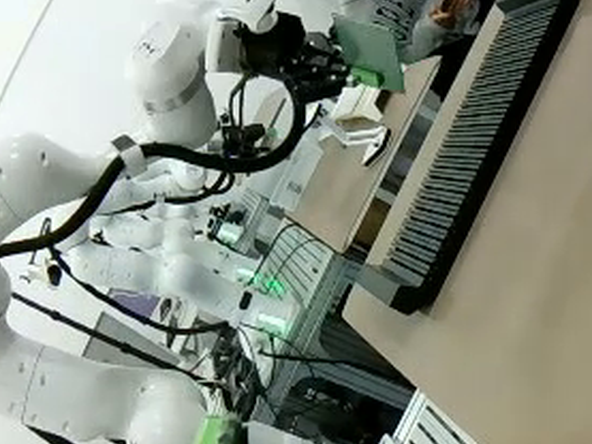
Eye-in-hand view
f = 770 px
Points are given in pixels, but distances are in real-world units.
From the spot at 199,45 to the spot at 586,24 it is 49.8cm.
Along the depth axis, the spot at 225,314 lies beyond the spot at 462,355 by 139.0cm.
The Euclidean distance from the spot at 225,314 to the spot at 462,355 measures 144.4cm.
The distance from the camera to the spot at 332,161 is 260.5cm.
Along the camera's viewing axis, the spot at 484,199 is 88.9cm out.
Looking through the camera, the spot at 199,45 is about 100.2cm away.
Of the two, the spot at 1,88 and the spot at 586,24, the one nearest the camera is the spot at 586,24.
